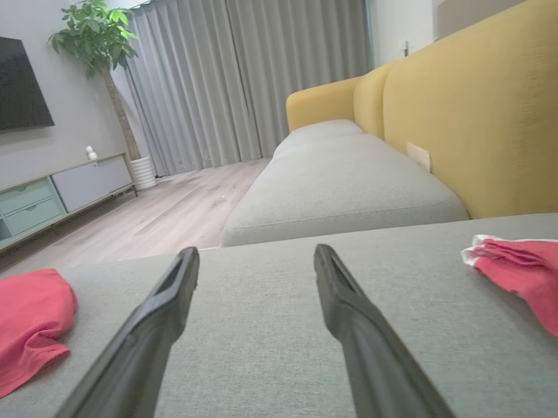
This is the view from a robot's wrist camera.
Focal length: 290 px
### Tell me the distance between the camera and the surface at (346, 98). In m, please.
2.69

### Depth estimate for the surface at (501, 403), please. In m, please.
0.18

### Guess how far the surface at (135, 95) is from the lens. In m, please.
3.81

